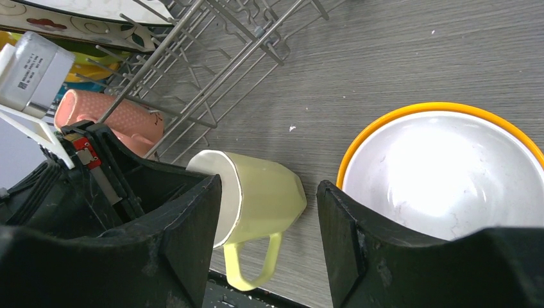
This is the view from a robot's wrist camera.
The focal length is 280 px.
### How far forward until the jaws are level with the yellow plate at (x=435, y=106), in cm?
6.0

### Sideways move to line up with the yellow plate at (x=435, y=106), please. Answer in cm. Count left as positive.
-11.0

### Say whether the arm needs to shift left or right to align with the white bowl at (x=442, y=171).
right

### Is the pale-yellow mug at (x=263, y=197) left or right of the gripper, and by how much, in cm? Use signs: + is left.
0.6

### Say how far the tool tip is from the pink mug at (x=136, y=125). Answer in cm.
26.4

